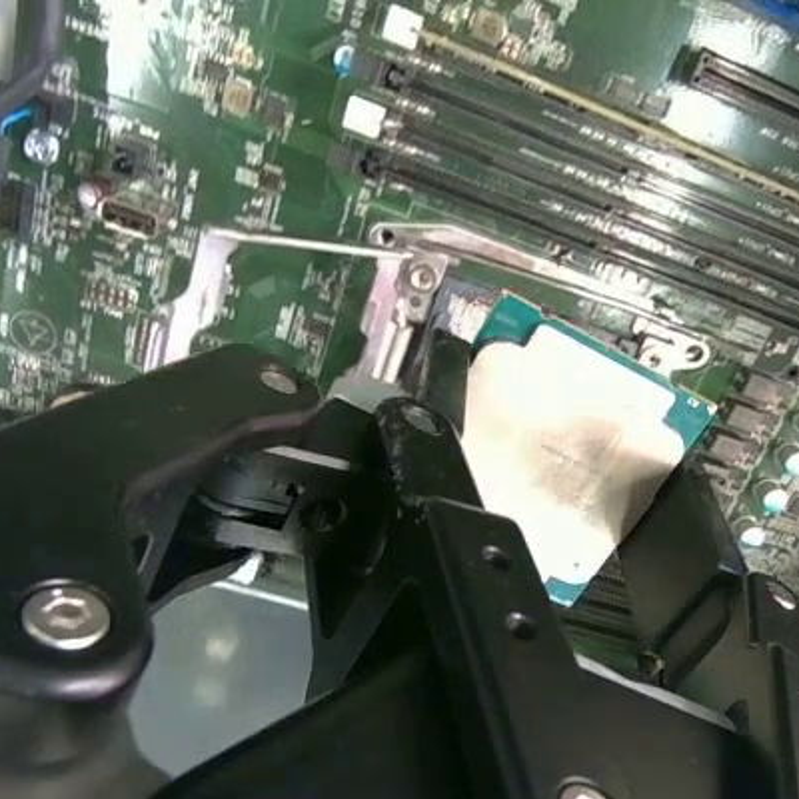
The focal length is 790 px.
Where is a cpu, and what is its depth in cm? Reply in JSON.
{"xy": [580, 448], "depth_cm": 14.4}
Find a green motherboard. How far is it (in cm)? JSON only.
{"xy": [270, 300], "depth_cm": 22.1}
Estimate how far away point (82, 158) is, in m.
0.20
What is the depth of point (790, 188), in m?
0.21
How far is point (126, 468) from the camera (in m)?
0.08
